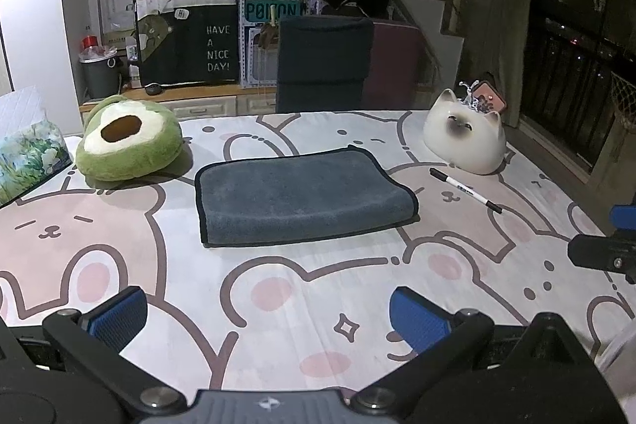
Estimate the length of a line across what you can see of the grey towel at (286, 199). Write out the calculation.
Actual span ≈ 29.6 cm
Endpoints: (197, 210), (401, 185)
Span in pixels = √((401 - 197)² + (210 - 185)²) = 206 px
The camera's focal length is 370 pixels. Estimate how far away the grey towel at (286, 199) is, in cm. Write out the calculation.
Distance = focal length · actual span / span in pixels = 370 · 29.6 / 206 = 53.2 cm
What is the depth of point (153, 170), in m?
0.543
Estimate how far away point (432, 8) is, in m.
2.014
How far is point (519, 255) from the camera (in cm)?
44.8
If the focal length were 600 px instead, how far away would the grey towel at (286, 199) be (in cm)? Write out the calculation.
Distance = focal length · actual span / span in pixels = 600 · 29.6 / 206 = 86.2 cm
